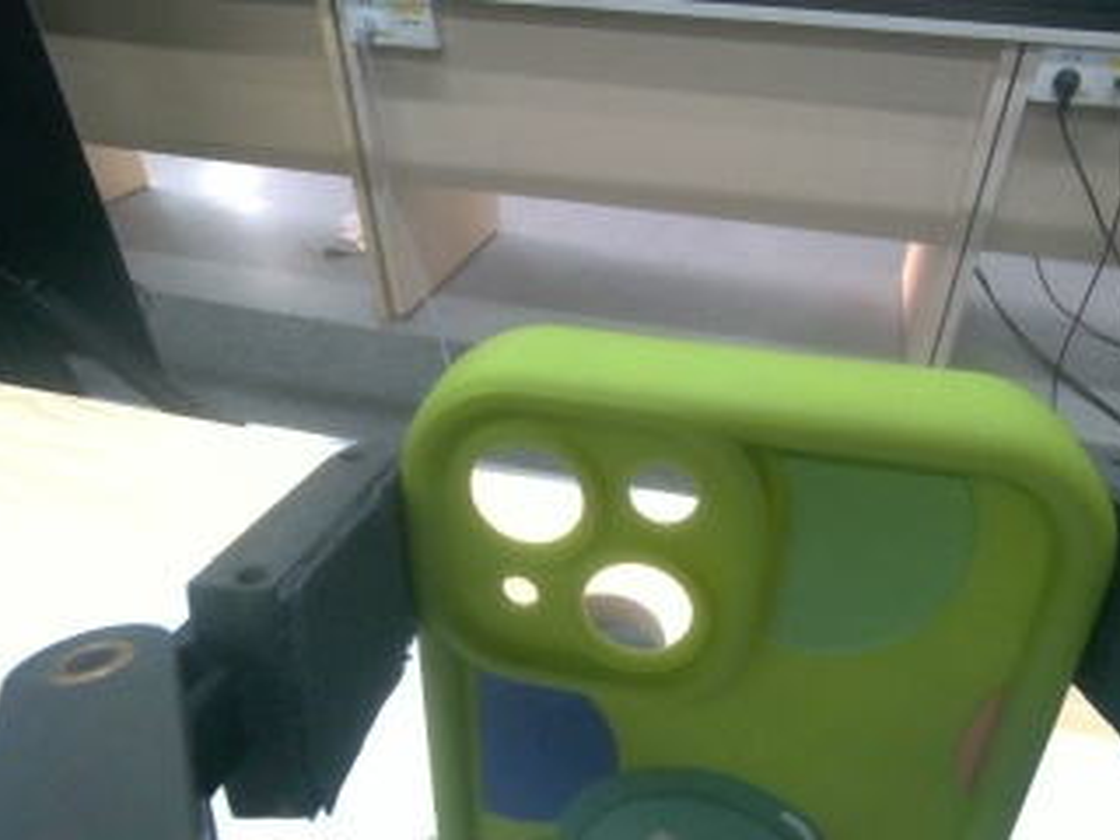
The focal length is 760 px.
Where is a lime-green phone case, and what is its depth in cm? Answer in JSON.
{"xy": [757, 642], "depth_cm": 8.8}
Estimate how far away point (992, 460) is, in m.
0.076
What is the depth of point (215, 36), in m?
1.449
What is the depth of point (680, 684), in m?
0.089
